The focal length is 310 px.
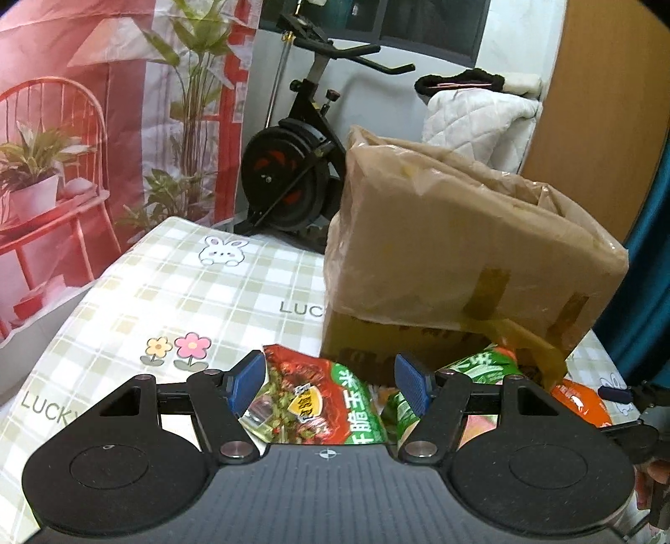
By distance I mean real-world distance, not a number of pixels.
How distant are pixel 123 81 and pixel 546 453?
900mm

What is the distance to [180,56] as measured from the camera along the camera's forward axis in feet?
2.016

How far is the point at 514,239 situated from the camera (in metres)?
0.199

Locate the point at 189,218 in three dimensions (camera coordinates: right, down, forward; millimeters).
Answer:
(-468, -211, 970)

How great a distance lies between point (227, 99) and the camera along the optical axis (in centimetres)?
84.1

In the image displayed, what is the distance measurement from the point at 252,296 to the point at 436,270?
0.249 m

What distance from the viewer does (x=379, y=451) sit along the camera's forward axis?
5.9 cm

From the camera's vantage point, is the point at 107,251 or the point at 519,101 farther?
the point at 107,251

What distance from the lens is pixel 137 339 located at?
29.9 centimetres

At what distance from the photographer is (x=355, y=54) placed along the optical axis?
0.729m

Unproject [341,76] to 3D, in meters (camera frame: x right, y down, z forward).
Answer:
(0.062, -0.945, 1.222)

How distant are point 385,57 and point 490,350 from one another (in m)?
1.331

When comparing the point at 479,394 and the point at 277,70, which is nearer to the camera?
the point at 479,394

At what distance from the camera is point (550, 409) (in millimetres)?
66

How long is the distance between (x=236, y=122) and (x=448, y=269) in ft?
3.182

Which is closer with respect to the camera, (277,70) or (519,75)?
(519,75)

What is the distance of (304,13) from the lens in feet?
3.812
